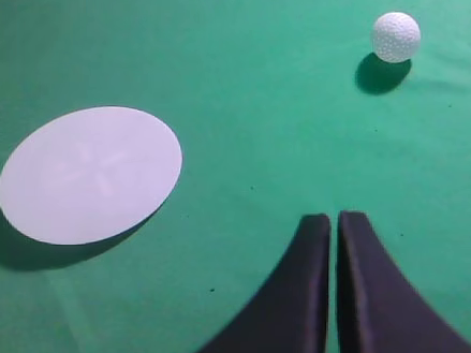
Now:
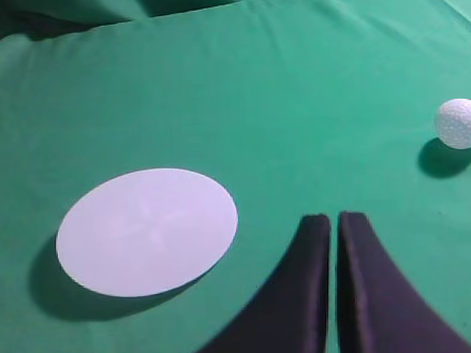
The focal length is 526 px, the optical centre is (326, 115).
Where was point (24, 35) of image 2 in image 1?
out of view
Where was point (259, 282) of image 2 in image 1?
[208, 215]
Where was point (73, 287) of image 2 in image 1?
[23, 239]
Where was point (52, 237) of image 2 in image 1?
out of view
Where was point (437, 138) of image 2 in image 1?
[373, 54]
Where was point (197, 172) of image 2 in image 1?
[135, 106]
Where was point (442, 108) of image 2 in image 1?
[377, 24]
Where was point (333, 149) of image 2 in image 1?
[271, 72]
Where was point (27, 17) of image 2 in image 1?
out of view
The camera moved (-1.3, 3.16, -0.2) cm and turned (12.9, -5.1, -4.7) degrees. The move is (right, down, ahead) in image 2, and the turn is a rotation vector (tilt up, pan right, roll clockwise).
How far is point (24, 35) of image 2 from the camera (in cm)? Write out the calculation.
Match in image 1: out of view, so can't triangulate
Depth by eye ≈ 65.7 cm
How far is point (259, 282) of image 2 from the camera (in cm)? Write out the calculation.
Match in image 1: (208, 215)
Lens distortion: small
With the camera's turn undone = (208, 215) rotated by (-12.9, 5.1, 4.7) degrees = (237, 334)
Shift in y = 334 - 282 = 52 px
Pixels from centre = 334 - 115 = 219 px
Depth = (focal length × move down - pixels from centre × move ahead) / shift = (526 × 3.16 - 219 × (-0.2)) / 52 = (1662.16 - (-43.8)) / 52 = 1705.96 / 52 = 32.8 cm
